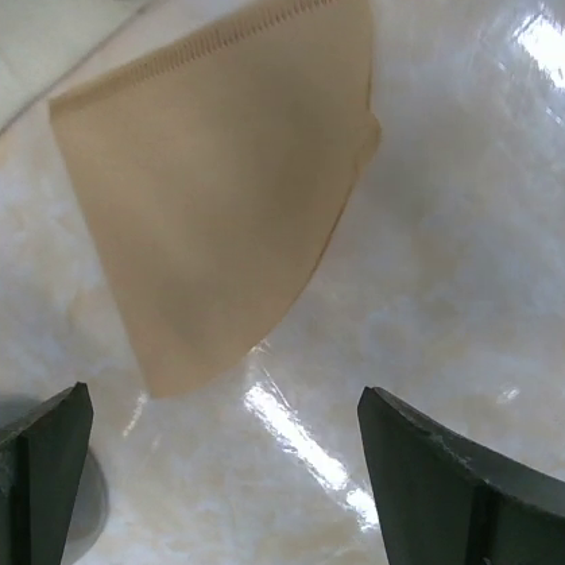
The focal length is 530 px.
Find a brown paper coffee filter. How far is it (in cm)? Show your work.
Position in the image: (216, 154)
Edge pixels: (198, 32), (296, 298)
Apparent size = √((296 − 198)² + (298 − 32)²) = 283 px
Actual size ≈ 9.0 cm
Distance = focal length × actual size ÷ apparent size = 530 × 9.0 ÷ 283 = 16.9 cm
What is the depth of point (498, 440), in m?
0.170
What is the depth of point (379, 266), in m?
0.166
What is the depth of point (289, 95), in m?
0.159
